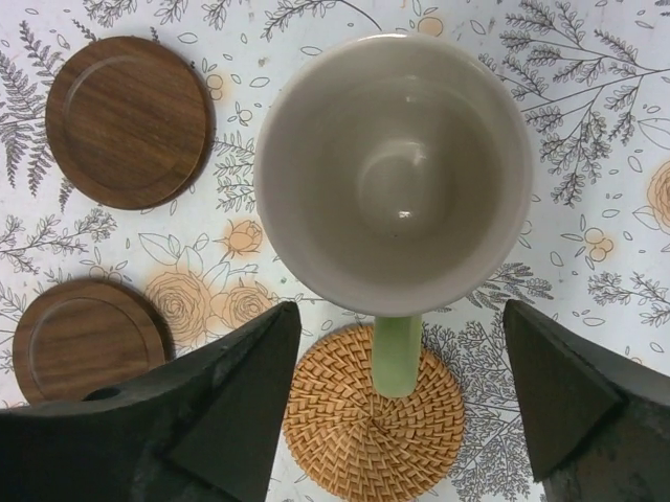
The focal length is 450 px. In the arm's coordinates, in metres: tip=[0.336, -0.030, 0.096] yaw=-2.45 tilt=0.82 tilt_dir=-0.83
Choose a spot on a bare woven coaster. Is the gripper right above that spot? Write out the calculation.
Bare woven coaster: pixel (372, 443)
Spot straight below the gripper: (400, 311)
Error right in the image ~ -0.021 m
Error up in the image ~ -0.088 m
Image right, in the arm's axes = (cos(yaw), sin(yaw)) = (cos(-2.45), sin(-2.45)) = (-0.770, -0.638)
Image up, in the arm's axes = (-sin(yaw), cos(yaw)) = (0.638, -0.770)
Move = error right * image right + error up * image up = -0.021 * (-0.770, -0.638) + (-0.088) * (0.638, -0.770) = (-0.040, 0.081) m
Goal = tip + move = (0.336, -0.030) + (-0.040, 0.081) = (0.296, 0.051) m
Length of the move = sqrt((-0.040)**2 + 0.081**2) = 0.090 m
Lined up (within 0.02 m)? 0.090 >= 0.02, so no
